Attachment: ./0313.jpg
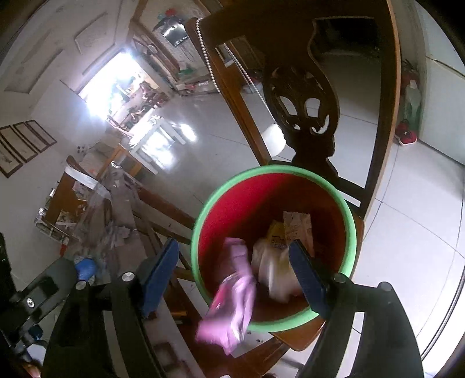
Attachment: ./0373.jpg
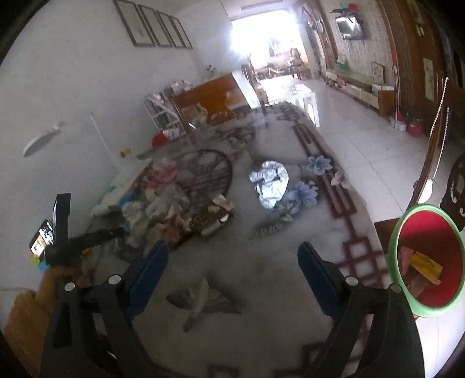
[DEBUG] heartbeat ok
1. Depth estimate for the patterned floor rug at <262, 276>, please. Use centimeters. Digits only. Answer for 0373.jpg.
22.7
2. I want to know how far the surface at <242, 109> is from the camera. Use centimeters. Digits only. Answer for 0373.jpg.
76.7
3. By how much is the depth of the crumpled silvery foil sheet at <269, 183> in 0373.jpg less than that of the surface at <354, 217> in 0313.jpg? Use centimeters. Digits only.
10.0
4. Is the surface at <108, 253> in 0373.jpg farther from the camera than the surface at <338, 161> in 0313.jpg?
No
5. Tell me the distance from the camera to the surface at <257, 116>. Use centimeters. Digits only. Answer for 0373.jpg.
64.1
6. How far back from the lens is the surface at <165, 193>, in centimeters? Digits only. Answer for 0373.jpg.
35.4
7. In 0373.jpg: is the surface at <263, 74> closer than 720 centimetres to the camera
Yes
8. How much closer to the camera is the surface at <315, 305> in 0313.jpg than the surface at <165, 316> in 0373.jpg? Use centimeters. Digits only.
15.3
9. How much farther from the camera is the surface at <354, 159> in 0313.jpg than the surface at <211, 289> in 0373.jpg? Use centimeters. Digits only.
64.4
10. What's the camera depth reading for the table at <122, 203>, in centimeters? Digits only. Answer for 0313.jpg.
38.2
